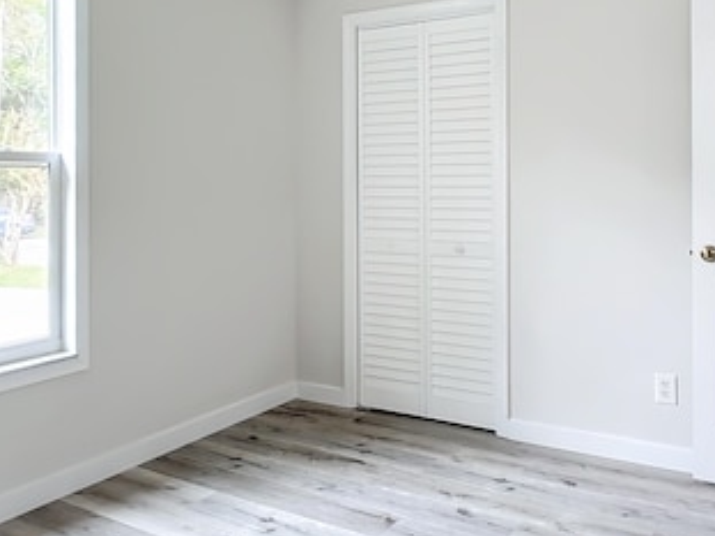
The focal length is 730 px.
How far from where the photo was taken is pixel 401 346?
399 centimetres

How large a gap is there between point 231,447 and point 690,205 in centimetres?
231

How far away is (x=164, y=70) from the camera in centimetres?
326

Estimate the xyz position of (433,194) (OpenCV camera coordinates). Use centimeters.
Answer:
(39, -39, 378)

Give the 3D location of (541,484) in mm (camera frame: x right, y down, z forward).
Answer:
(747, 856, 3137)

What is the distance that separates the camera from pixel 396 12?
3711 mm

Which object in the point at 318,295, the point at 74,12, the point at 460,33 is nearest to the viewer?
the point at 74,12

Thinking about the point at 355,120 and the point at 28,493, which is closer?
the point at 28,493

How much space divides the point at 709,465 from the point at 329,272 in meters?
2.04

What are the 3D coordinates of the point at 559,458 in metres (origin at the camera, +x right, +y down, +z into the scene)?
(0.90, 0.82, 3.41)

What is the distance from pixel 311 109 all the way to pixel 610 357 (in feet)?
6.65

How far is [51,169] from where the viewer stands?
9.51ft

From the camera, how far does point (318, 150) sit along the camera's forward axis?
161 inches

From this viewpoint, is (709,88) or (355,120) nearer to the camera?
(709,88)

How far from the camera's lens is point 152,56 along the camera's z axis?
320cm

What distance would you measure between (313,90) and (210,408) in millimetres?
1771

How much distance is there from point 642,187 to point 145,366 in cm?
233

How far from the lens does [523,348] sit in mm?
3588

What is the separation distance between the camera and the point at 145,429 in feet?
11.1

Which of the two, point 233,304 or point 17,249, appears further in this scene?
point 233,304

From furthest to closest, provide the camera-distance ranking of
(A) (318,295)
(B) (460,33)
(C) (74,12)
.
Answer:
(A) (318,295) → (B) (460,33) → (C) (74,12)

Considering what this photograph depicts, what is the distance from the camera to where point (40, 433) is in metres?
2.93

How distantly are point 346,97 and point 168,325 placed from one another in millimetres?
1519
